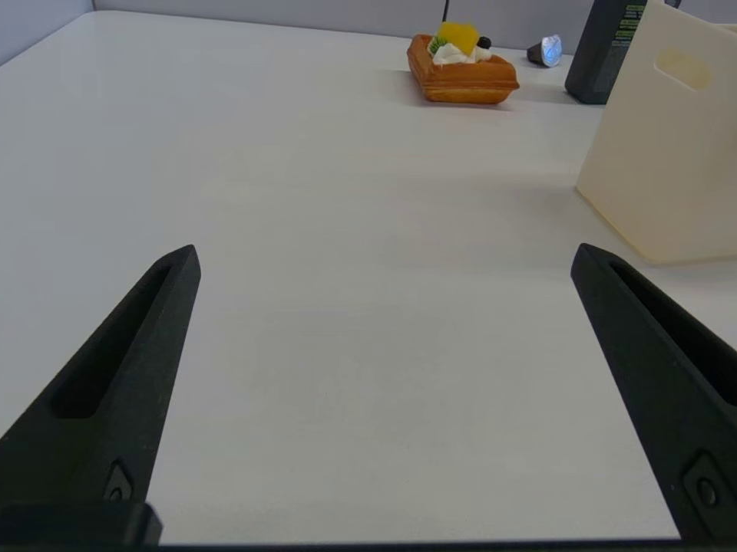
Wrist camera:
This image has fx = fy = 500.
1. Say the depth of the black pump bottle @ (x=606, y=46). Measure in cm. No need to be exact. Don't use digits.
Forty-four centimetres
2. Say the depth of the toy cake @ (x=464, y=65). Measure in cm. No need to be exact. Don't use digits.
Forty-two centimetres
3. Say the depth of the spot at (x=361, y=481). Measure in cm. No need to be exact. Don't use digits.
Seventeen centimetres
4. Say the depth of the bin @ (x=693, y=154). Measure in cm. No need to be exact. Don't use digits.
Twenty-five centimetres
5. Say the depth of the coffee capsule @ (x=545, y=50). Measure in cm. No need to be exact. Don't use digits.
Fifty-four centimetres
6. Say the depth of the spot at (x=544, y=363). Measure in cm. No need to be exact. Don't use digits.
Twenty-two centimetres
